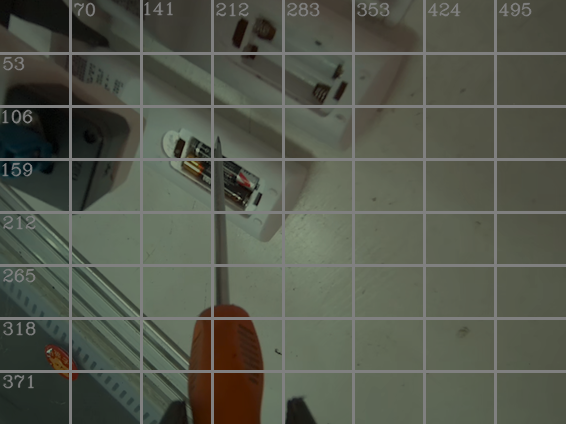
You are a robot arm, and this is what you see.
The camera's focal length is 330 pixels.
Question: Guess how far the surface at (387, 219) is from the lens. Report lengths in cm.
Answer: about 19.6 centimetres

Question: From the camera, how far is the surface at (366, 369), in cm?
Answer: about 23.4 centimetres

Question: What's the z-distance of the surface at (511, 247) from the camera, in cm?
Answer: about 18.5 centimetres

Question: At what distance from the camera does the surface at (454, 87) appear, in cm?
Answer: about 16.8 centimetres

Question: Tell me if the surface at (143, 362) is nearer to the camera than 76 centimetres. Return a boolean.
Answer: true

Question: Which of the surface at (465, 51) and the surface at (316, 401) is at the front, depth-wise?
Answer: the surface at (465, 51)

